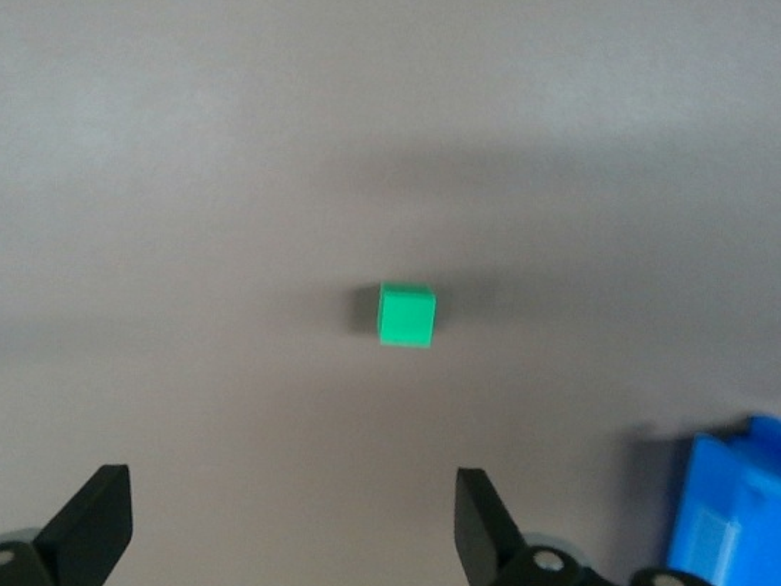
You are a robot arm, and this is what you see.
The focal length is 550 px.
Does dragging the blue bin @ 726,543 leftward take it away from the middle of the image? no
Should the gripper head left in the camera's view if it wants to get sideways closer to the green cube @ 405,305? no
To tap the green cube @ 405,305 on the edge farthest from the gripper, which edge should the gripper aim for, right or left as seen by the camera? right
